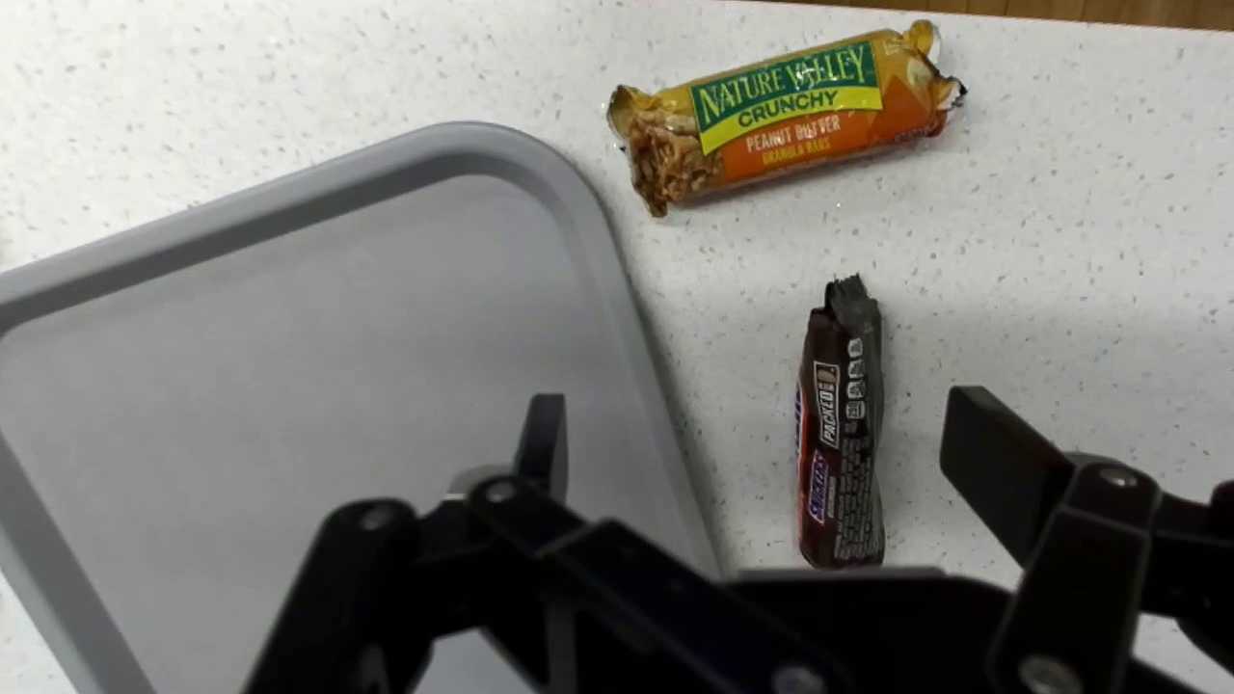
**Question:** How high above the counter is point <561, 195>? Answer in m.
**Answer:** 0.018

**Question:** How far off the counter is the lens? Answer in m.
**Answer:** 0.294

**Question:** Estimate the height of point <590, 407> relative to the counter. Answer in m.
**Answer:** 0.000

